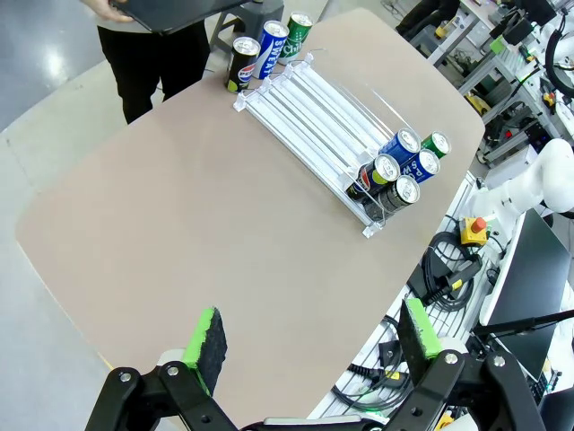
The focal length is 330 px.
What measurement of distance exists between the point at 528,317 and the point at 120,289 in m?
1.155

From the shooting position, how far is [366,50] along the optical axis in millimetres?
836

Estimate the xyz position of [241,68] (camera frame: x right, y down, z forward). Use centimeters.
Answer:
(-8.6, -28.9, 57.4)

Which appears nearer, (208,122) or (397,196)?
(397,196)

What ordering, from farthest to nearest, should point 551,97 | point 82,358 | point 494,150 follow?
point 494,150
point 551,97
point 82,358

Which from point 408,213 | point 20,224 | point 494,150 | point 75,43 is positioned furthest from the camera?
point 494,150

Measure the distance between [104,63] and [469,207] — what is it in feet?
6.440

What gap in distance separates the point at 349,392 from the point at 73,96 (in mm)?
1836

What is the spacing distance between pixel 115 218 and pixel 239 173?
0.774 ft

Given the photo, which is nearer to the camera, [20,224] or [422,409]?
[422,409]

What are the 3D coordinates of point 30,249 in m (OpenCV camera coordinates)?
(-0.427, 0.050, 0.422)

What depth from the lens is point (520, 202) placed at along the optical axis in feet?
2.565

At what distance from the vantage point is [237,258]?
0.535m

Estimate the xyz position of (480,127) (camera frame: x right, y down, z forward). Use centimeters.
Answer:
(64.4, -30.7, 91.7)

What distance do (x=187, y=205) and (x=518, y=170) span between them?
2227 mm

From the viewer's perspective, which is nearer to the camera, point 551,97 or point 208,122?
point 208,122

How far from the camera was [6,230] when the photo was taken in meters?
1.097

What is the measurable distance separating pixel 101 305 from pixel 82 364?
940 millimetres

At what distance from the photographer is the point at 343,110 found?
2.327 feet

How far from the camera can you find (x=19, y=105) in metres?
1.283

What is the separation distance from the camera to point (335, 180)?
25.19 inches

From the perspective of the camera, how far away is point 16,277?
105.4cm

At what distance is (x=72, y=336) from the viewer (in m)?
1.076
